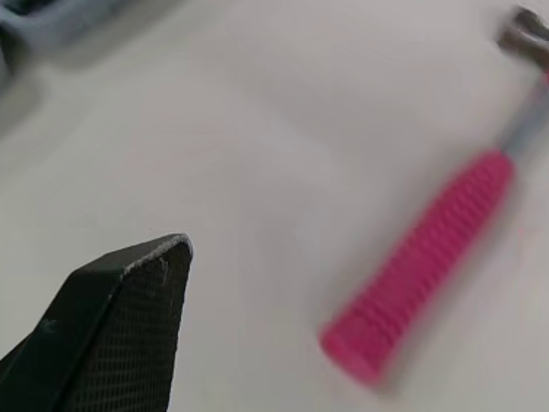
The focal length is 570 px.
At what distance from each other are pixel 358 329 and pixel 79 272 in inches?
4.91

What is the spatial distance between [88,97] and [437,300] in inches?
6.64

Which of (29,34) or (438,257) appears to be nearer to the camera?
(438,257)

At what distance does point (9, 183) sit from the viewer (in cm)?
23.5

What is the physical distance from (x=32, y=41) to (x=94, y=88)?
0.115 feet

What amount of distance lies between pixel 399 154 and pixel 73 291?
0.177 metres

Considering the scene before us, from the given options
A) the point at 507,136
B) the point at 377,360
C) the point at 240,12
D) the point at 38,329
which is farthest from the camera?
the point at 240,12

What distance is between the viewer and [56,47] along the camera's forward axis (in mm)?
264

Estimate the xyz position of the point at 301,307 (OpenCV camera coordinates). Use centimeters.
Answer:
(1.0, 3.6, 20.2)

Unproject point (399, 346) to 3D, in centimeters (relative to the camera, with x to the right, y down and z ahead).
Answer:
(4.1, 4.6, 18.3)

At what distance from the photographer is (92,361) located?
6.5 centimetres

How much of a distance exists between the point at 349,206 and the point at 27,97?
146 mm

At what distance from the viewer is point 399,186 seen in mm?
224

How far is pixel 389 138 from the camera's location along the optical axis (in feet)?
0.774

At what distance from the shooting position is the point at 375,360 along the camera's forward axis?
0.181 metres

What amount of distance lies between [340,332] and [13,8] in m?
0.210

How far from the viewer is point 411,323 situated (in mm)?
187

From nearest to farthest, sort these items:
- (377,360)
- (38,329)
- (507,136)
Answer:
(38,329)
(377,360)
(507,136)

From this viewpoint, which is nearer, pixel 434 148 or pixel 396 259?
pixel 396 259

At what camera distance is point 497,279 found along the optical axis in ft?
0.656

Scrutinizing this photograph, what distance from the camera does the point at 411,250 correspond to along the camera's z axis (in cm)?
19.9

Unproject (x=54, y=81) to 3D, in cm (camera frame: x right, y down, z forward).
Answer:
(-9.5, -5.5, 26.0)

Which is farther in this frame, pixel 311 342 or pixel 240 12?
pixel 240 12
